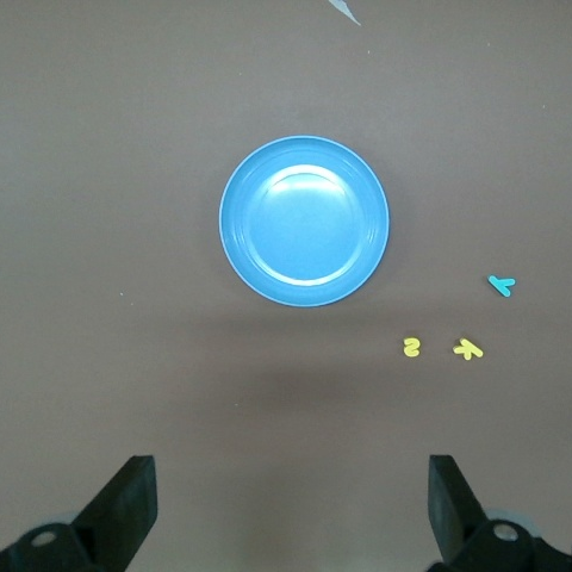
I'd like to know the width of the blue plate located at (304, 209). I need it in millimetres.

196 millimetres

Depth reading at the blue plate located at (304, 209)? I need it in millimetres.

551 millimetres

